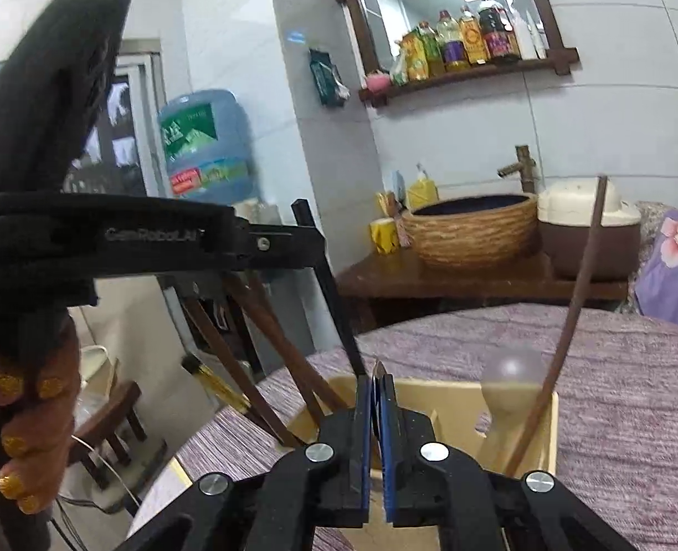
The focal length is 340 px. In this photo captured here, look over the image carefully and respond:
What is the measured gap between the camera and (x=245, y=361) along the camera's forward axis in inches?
39.03

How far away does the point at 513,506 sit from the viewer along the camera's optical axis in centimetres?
5.7

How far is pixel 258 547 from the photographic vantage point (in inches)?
1.86

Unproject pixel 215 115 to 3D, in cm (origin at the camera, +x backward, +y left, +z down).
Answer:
(-88.7, 37.3, -47.4)

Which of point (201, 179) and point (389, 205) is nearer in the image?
point (201, 179)

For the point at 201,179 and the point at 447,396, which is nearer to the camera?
the point at 447,396

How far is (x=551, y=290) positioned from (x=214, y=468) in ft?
2.233

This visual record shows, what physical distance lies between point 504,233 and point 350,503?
75.9cm

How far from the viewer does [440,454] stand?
2.89 inches

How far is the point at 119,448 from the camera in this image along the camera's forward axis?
512 mm

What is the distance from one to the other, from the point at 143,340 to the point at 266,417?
105.2cm

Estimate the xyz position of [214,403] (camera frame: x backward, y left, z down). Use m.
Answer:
(-1.204, 0.496, 0.488)

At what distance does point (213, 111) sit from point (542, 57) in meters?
0.986

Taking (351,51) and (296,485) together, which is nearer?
(296,485)

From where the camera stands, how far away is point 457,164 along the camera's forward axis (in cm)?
108.3

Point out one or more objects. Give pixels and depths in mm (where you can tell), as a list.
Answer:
- black chopstick (342, 329)
- purple-clothed worktop (650, 440): 196 mm
- pale wooden utensil box (453, 422): 183 mm
- wooden spoon (510, 378): 157 mm

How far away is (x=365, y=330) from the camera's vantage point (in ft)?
3.223

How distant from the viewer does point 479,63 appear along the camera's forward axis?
0.841 metres
